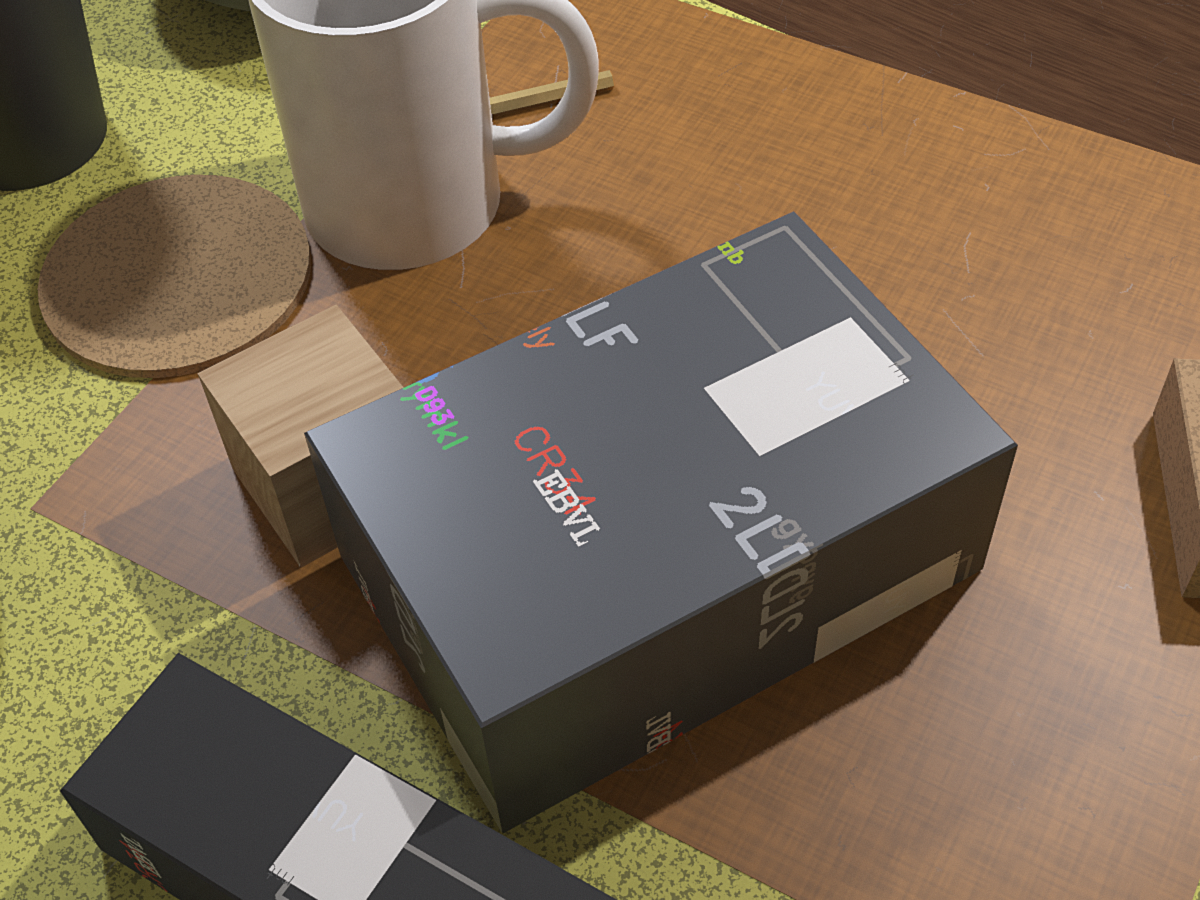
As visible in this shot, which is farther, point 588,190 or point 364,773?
point 588,190

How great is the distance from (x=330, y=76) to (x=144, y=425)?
124mm

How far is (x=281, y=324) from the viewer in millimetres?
525

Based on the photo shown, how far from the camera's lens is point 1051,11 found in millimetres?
1603

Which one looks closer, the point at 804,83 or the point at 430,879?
the point at 430,879

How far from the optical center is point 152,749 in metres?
0.391

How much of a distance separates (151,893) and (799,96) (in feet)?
1.168

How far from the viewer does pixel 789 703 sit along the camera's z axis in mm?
433

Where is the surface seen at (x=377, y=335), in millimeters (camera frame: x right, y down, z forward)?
(-73, -38, 521)

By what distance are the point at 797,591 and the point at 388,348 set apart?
17.9 centimetres

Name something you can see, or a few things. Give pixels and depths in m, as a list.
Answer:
- box [657, 508]: 0.401 m
- mug [404, 118]: 0.489 m

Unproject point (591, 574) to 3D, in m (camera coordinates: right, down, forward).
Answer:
(-0.002, 0.031, 0.389)

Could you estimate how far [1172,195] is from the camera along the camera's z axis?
547 millimetres

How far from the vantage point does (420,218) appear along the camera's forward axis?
52.2 cm

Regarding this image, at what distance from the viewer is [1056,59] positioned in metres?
1.558

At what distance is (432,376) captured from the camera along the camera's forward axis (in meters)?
0.430

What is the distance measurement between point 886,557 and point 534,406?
0.331 ft

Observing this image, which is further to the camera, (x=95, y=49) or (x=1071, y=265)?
(x=95, y=49)
